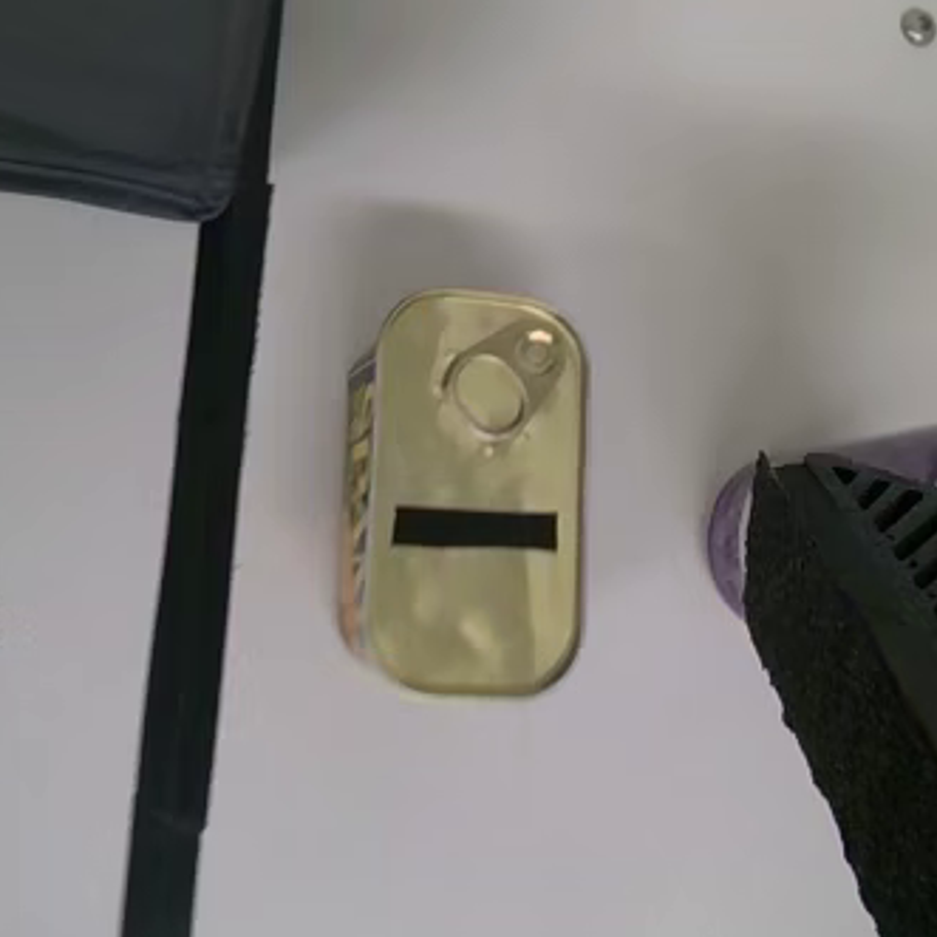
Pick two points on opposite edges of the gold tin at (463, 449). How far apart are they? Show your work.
Real span ≈ 9.8 cm
Edge pixels: (458, 692), (467, 293)
Span in the image = √((467 − 458)² + (692 − 293)²) = 399 px
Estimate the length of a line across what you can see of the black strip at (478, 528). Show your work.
Real span ≈ 4.0 cm
Edge pixels: (395, 526), (556, 530)
Span in the image = √((556 − 395)² + (530 − 526)²) = 161 px
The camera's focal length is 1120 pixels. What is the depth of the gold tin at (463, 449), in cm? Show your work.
Depth = focal length × real span / span in the image = 1120 × 9.8 / 399 = 27.5 cm
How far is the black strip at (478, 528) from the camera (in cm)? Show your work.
Depth = focal length × real span / span in the image = 1120 × 4.0 / 161 = 27.8 cm
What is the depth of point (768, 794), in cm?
33.8
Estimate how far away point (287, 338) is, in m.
0.314
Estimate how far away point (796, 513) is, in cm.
10.4
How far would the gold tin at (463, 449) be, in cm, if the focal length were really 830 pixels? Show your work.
Depth = focal length × real span / span in the image = 830 × 9.8 / 399 = 20.4 cm
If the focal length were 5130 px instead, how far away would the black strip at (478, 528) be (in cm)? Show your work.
Depth = focal length × real span / span in the image = 5130 × 4.0 / 161 = 127.5 cm
